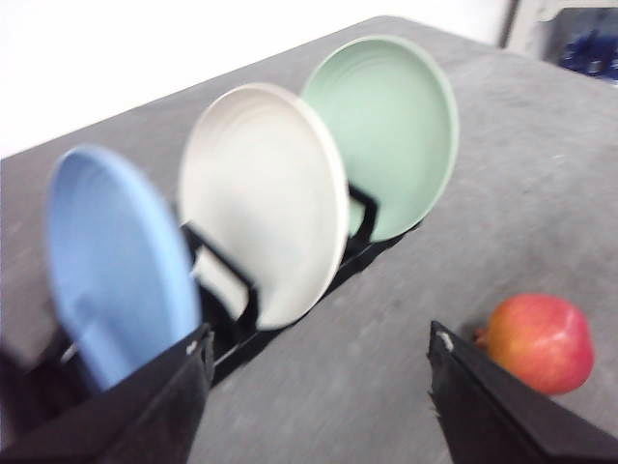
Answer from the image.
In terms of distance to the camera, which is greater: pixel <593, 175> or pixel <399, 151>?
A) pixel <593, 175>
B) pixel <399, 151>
A) pixel <593, 175>
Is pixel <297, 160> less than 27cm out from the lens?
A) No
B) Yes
A) No
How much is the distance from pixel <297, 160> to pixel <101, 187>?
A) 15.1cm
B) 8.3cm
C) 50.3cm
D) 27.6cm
A) 15.1cm
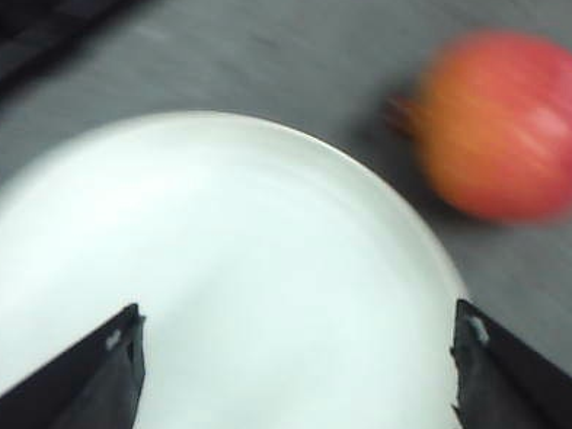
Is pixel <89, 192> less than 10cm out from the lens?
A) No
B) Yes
A) No
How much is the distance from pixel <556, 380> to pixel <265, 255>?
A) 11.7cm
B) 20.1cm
B) 20.1cm
